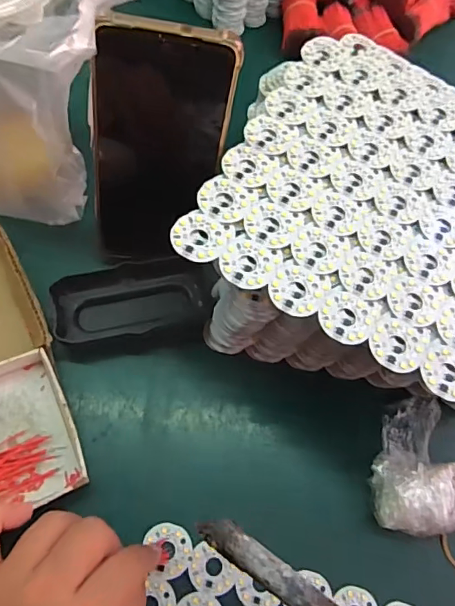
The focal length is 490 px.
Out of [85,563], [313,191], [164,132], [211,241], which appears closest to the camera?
[85,563]

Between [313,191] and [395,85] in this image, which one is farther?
[395,85]

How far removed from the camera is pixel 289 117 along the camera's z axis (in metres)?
0.329

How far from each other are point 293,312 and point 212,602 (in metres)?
0.181

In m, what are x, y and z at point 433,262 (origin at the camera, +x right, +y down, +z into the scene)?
(0.123, -0.023, 0.297)

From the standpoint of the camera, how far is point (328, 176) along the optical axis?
12.33 inches

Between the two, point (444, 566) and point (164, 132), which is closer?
point (444, 566)

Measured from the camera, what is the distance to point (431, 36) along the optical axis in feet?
1.794

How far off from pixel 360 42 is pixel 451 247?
0.601 feet

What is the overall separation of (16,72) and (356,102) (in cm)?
21.8

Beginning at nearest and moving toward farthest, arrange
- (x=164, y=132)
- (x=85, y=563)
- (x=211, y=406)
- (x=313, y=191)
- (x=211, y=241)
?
(x=85, y=563) < (x=211, y=241) < (x=313, y=191) < (x=211, y=406) < (x=164, y=132)

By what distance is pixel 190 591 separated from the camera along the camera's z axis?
0.943 ft

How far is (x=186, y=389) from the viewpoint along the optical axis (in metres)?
0.345

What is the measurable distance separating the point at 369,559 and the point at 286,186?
0.792 ft

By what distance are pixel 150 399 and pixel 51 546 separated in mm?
118

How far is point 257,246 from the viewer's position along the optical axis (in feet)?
0.921

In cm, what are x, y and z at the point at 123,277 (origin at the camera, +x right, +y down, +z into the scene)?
(-7.8, -1.8, 36.6)

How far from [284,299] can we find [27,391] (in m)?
0.185

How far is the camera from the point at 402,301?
0.922 ft

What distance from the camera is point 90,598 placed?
0.733ft

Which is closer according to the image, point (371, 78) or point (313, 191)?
point (313, 191)

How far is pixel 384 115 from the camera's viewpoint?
345 mm

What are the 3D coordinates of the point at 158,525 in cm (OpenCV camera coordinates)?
(-4.3, 13.9, 30.0)
